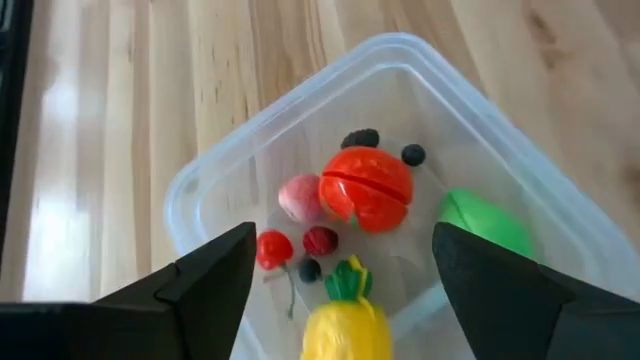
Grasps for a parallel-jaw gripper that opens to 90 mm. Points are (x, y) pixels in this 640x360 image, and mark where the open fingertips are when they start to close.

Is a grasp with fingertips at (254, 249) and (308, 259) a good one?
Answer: Yes

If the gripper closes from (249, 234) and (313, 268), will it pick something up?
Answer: Yes

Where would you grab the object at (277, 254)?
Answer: [[274, 222], [288, 277]]

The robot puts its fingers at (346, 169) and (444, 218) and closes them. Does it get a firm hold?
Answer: No

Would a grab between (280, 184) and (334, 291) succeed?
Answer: No

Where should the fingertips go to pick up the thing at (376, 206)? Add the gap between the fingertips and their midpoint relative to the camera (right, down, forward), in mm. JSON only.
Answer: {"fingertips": [[306, 162], [395, 244]], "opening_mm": 82, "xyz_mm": [17, 12, 214]}

